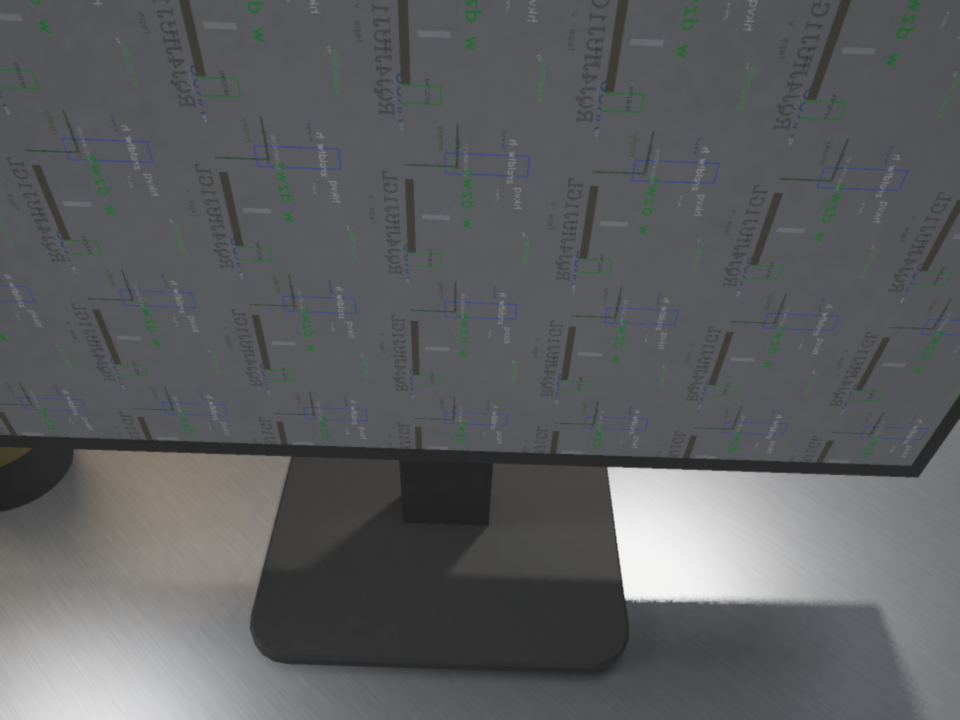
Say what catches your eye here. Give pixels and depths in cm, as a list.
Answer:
- monitor (478,278): 33.2 cm

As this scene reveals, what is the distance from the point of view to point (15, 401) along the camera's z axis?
1.286 feet

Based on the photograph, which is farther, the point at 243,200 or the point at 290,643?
the point at 290,643

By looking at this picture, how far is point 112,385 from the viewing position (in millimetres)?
382

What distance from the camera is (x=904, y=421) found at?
0.391 metres

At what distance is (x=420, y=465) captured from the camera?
43.9 cm

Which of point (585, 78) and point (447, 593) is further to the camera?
point (447, 593)

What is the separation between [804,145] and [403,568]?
1.047 ft

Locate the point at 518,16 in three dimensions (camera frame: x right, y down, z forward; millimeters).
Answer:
(13, -117, 255)

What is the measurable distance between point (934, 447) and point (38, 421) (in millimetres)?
486

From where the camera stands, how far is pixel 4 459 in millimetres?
463

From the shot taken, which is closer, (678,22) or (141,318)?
(678,22)

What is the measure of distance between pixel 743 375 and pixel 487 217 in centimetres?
15.6

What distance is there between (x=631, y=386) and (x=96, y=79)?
10.50 inches

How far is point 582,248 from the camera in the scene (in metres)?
0.320

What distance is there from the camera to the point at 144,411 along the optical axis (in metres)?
0.396

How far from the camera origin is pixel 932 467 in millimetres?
540

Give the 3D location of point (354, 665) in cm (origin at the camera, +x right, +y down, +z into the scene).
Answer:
(-7.0, 17.1, 41.8)
